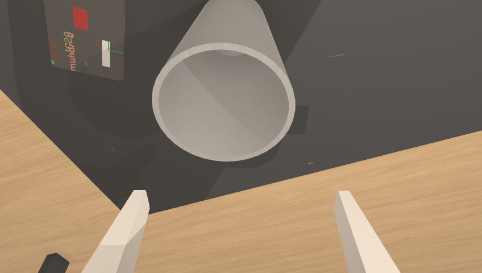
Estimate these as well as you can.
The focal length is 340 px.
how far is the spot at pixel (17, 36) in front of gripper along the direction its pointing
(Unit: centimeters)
Roughly 14.5 cm
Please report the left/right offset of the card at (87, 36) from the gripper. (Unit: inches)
Left 4.4 in
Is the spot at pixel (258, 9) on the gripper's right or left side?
Right
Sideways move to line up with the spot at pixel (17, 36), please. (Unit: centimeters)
Left 16.4 cm
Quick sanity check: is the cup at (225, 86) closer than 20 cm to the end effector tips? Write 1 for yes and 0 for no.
1
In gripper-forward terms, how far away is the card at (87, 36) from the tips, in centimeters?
Roughly 14.3 cm
